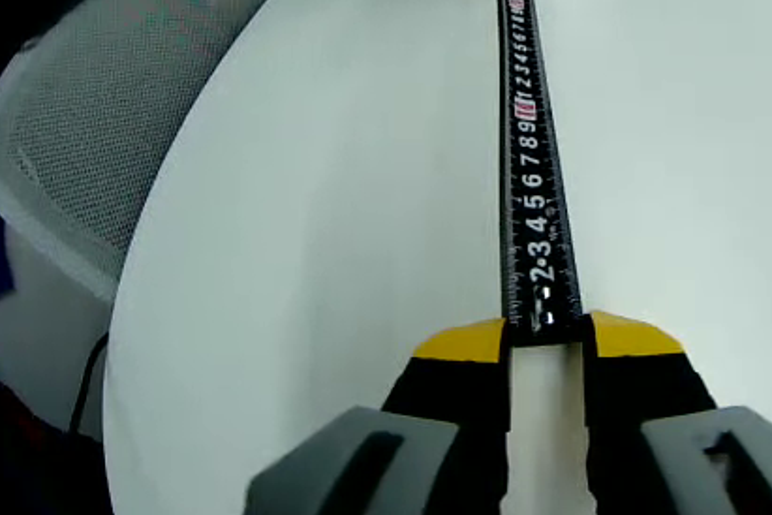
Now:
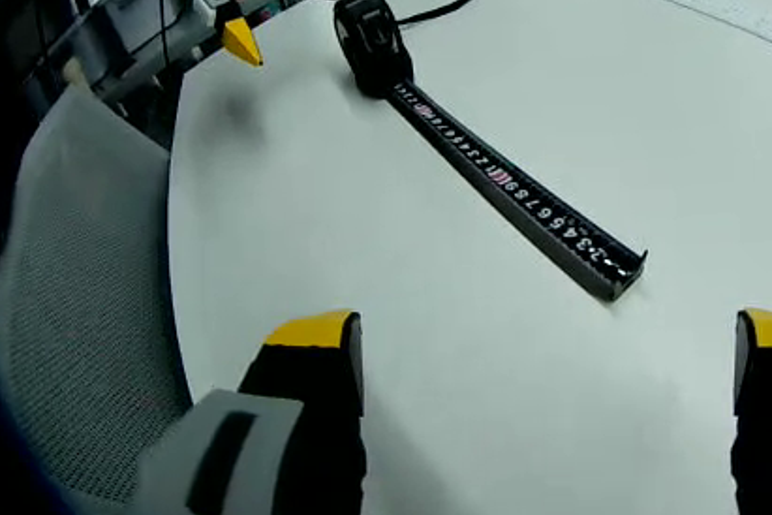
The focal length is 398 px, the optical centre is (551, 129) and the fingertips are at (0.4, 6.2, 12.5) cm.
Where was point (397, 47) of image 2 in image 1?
out of view
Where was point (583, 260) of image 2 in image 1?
[521, 261]
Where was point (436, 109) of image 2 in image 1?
[529, 8]
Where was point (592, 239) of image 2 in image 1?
[552, 247]
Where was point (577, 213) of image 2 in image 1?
[564, 205]
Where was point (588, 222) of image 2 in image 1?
[566, 226]
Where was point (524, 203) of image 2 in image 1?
[520, 155]
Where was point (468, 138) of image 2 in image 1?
[533, 51]
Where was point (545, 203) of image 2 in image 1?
[542, 170]
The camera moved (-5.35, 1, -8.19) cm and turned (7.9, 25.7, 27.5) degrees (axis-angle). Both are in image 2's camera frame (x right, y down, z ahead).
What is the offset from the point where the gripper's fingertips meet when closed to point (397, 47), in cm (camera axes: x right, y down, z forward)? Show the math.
Same point in image 1: out of view, so can't triangulate
Depth ≈ 31.6 cm
Right of the camera ≈ -13.1 cm
Down from the camera ≈ -6.9 cm
Offset = (right, down, depth) − fingertips = (-13.1, -6.9, 31.6) − (0.4, 6.2, 12.5) = (-13.5, -13.1, 19.1) cm
Between the fingers? no
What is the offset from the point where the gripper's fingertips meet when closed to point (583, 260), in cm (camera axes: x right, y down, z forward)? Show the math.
Same point in image 1: (521, 261)
Lens distortion: small
Without the rotation = (521, 261) rotated by (-7.9, -25.7, -27.5) degrees = (417, 388)
Shift in x = 417 − 583 = -166 px
Pixels from centre = 417 − 551 = -134 px
Depth = (focal length × move right − pixels from centre × move ahead) / shift = (398 × (-5.35) − (-134) × (-8.19)) / (-166) = (-2129.3 − 1097.46) / (-166) = -3226.76 / (-166) = 19.4 cm
Right of the camera ≈ 1.6 cm
Down from the camera ≈ 6.7 cm
Offset = (right, down, depth) − fingertips = (1.6, 6.7, 19.4) − (0.4, 6.2, 12.5) = (1.2, 0.5, 6.9) cm
Between the fingers? no
